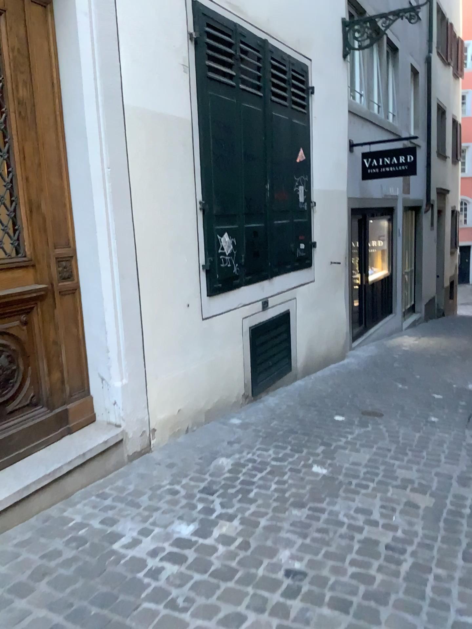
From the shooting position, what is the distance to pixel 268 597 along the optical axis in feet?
6.41

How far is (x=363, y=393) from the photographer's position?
4.98m

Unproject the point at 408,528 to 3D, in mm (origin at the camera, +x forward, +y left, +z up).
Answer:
(2516, -831, -1059)

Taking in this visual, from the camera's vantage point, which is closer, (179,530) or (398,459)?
(179,530)

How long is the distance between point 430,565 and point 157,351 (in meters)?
1.91

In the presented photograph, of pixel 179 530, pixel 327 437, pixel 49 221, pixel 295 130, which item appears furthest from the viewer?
pixel 295 130

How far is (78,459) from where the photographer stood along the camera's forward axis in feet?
9.00

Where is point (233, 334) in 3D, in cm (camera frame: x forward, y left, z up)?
(422, 1, -21)

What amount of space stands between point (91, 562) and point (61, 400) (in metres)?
1.03

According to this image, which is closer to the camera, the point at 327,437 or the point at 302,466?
the point at 302,466

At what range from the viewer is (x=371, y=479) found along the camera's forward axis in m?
3.07

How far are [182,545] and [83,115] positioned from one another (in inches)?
86.8

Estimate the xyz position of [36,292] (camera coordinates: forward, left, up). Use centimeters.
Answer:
(277, 104, 8)

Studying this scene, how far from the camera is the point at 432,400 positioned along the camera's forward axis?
15.7ft

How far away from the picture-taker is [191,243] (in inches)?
142

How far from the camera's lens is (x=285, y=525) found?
248 centimetres

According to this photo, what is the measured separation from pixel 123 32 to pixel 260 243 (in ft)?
6.77

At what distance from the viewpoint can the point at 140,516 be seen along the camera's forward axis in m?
2.55

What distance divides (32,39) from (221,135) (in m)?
1.50

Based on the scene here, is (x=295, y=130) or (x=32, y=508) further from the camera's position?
(x=295, y=130)

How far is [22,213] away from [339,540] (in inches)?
87.1

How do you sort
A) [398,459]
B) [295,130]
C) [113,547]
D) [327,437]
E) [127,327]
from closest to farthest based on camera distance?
[113,547], [127,327], [398,459], [327,437], [295,130]

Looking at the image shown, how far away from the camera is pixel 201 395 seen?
383 cm
